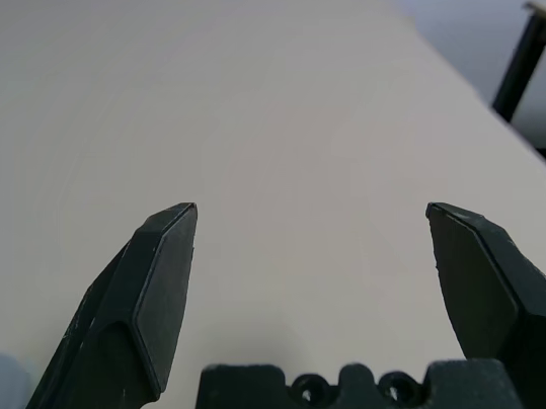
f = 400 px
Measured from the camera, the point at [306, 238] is 10.5 inches away.
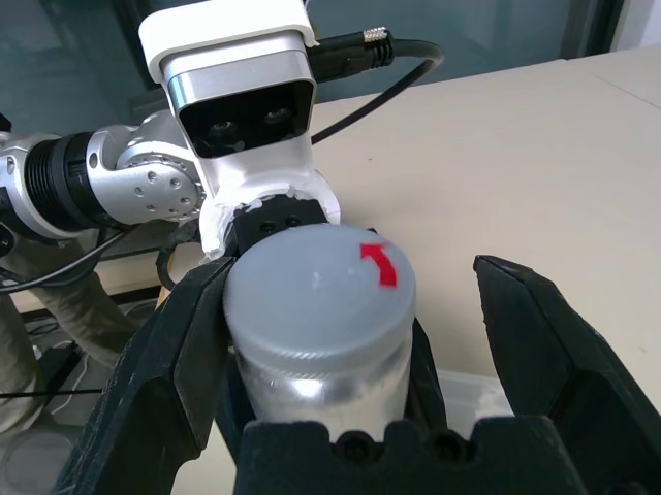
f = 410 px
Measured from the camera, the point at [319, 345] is 3.6 inches away.
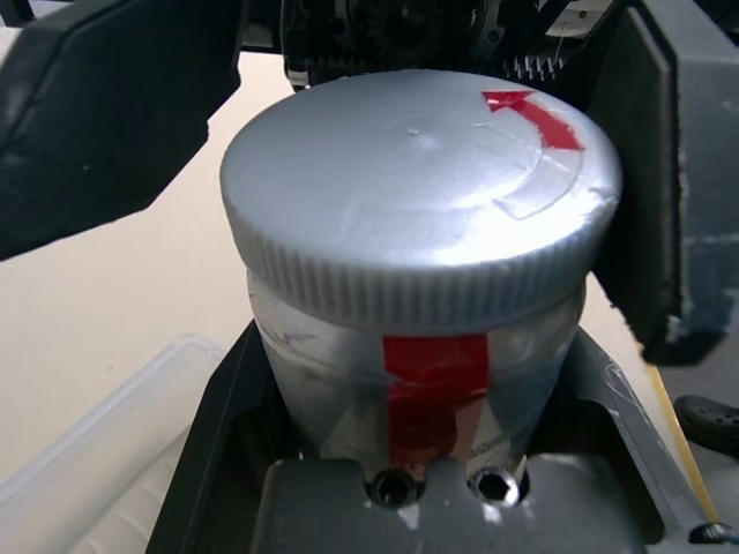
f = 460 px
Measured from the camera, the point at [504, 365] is 2.5 inches away.
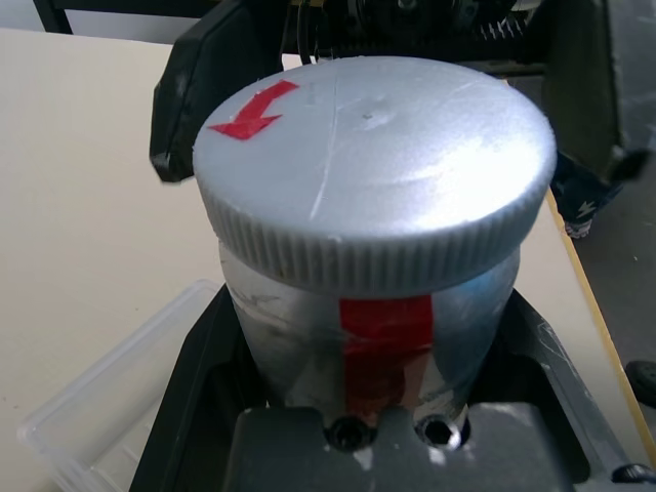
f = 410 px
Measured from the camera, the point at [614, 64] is 2.9 inches away.
